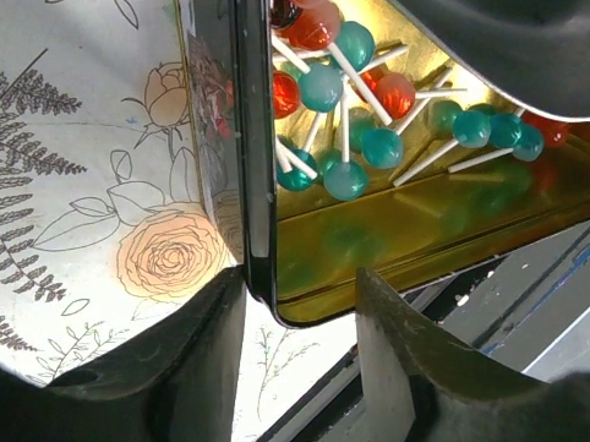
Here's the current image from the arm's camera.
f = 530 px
The off-center distance of the open gold tin at <473, 219> from the gripper centerline is 6.1 cm to the right.
With respect to the gripper tips, the lateral displacement of the candies at <345, 114> is 1.4 cm to the right.
The axial distance from the jaws to the candies at <345, 114> is 5.5 cm.
Relative to the camera, the open gold tin at <473, 219> sits at a depth of 19.0 cm.
